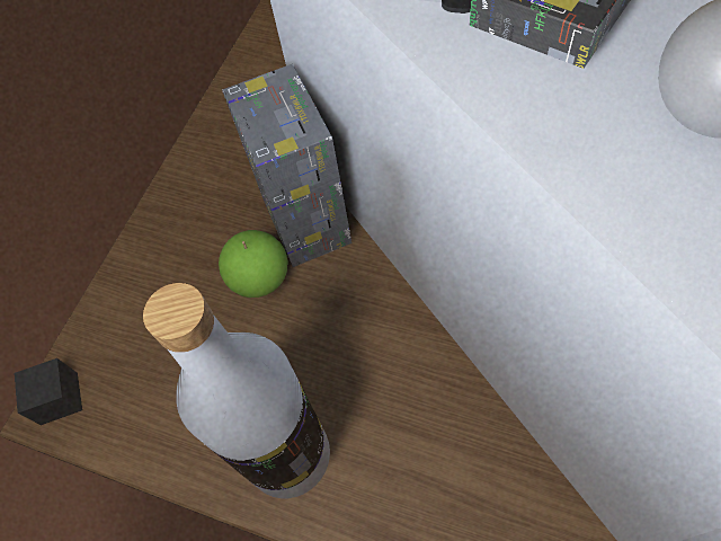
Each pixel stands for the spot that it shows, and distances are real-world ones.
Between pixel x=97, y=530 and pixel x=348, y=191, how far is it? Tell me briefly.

Pixel x=348, y=191 and pixel x=97, y=530 are 94.9 cm apart.

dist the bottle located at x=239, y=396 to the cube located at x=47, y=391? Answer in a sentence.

The bottle located at x=239, y=396 and the cube located at x=47, y=391 sit about 29.9 cm from each other.

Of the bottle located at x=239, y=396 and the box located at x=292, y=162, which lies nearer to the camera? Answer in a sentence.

Checking the bottle located at x=239, y=396 against the box located at x=292, y=162, the one with less depth is the bottle.

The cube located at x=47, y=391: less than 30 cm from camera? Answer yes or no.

no

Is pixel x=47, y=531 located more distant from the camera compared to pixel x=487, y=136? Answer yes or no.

yes

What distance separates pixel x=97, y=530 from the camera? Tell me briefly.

The scene depth at pixel x=97, y=530 is 122.7 cm.

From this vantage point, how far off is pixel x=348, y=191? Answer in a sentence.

As far as I can tell, pixel x=348, y=191 is 65.4 cm from the camera.

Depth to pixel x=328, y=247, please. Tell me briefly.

Measured from the camera, pixel x=328, y=247 is 66.1 cm away.

